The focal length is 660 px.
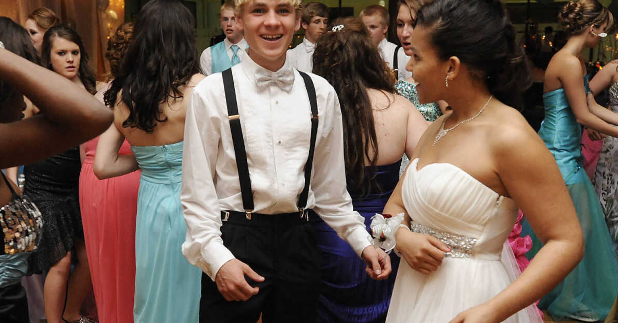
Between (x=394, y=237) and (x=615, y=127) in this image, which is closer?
(x=394, y=237)

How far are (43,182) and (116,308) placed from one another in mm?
943

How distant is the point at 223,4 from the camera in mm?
6869

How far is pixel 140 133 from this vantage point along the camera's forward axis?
2581 millimetres

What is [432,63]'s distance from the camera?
1611 mm

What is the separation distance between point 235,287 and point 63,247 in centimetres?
215

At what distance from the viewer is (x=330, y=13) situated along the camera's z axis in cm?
882

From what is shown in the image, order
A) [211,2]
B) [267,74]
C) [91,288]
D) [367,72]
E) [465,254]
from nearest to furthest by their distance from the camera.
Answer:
[465,254]
[267,74]
[367,72]
[91,288]
[211,2]

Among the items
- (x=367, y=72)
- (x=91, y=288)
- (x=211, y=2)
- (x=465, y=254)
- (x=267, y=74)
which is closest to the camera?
(x=465, y=254)

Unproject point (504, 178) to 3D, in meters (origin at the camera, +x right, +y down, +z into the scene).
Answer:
(0.43, 0.04, 1.50)

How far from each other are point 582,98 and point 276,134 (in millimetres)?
2796

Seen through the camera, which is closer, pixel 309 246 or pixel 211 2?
pixel 309 246

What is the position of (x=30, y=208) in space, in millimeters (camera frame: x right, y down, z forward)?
(-646, 109, 1507)

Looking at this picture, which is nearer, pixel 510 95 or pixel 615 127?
pixel 510 95

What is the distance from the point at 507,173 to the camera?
1.49 meters

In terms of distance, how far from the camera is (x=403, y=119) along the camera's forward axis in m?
2.69

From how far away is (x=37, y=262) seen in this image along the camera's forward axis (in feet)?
11.4

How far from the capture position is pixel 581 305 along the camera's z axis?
406 centimetres

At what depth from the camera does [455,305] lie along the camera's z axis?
159 cm

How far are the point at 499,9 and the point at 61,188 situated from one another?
2781 mm

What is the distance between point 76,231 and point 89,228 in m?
0.50

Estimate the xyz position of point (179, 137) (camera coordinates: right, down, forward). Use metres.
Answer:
(-0.51, -0.09, 2.57)

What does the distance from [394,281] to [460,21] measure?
3.94 feet
